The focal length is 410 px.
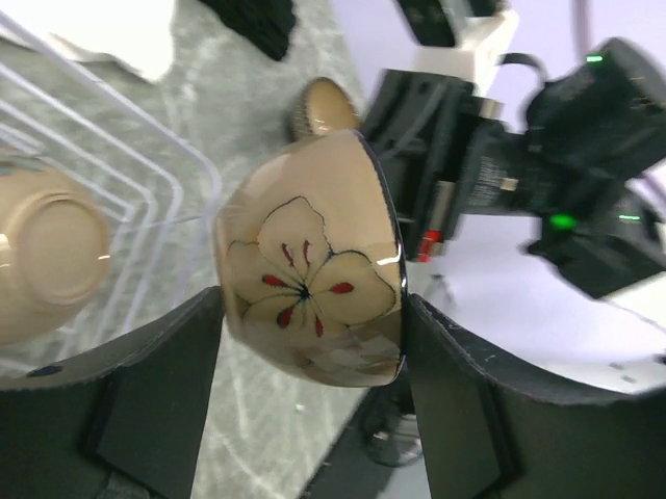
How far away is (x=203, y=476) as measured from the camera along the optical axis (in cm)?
36.0

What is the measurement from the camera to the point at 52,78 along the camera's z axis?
1.034 ft

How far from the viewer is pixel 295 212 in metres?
0.134

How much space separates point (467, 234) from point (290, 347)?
2.252ft

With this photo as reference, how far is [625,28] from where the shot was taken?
0.528m

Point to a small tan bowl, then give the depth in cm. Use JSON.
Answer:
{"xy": [323, 104], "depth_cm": 51.7}

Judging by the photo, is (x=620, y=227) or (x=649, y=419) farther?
(x=620, y=227)

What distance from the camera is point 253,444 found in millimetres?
407

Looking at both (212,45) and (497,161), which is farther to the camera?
(212,45)

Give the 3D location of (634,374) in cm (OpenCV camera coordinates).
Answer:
(32.3, 13.1, 42.9)

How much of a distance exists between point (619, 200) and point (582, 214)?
0.023 metres

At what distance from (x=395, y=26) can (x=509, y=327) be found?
59.8 centimetres

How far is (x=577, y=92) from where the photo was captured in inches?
8.72

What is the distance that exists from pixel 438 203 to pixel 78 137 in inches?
11.33

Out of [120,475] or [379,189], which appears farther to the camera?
[379,189]

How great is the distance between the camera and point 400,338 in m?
0.138

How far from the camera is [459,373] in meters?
0.082

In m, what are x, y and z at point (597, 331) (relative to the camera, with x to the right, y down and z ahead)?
(0.481, 0.143, 0.729)
